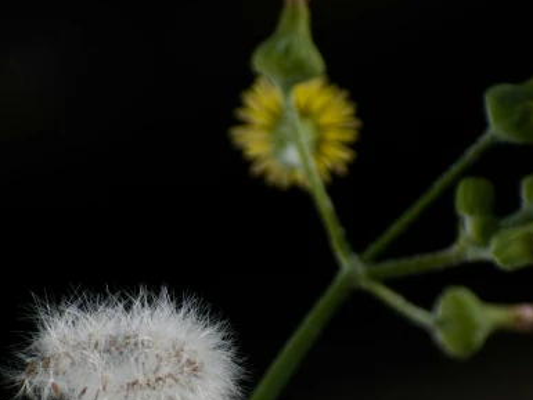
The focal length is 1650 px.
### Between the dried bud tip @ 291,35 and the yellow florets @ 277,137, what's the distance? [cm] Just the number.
3.5

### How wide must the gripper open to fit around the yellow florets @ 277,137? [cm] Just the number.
2.1

